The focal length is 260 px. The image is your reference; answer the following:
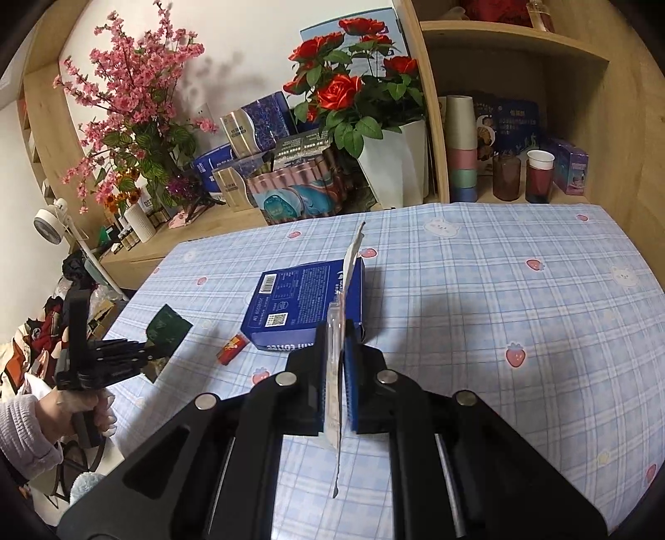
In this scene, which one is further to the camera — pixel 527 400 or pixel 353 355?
pixel 527 400

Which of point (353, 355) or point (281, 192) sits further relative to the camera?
point (281, 192)

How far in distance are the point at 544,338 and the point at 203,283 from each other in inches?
23.17

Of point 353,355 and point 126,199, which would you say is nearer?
point 353,355

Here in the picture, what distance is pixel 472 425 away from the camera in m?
0.052

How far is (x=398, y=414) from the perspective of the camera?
0.062 m

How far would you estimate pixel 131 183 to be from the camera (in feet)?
2.652

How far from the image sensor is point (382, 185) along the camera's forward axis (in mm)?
506

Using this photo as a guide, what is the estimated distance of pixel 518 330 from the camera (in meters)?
0.232

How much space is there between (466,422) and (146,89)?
106.4 cm

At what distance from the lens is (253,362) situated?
1.009ft

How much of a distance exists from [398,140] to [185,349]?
0.520 meters

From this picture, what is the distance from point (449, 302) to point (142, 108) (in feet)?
3.464

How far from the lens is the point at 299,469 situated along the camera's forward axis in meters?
0.189

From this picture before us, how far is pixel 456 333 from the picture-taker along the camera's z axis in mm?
261

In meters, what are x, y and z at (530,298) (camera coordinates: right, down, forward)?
(0.252, 0.041, 0.255)

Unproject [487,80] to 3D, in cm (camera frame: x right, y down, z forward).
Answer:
(43.6, -52.5, 47.8)

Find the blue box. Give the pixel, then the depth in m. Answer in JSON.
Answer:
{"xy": [307, 299], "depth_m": 0.313}
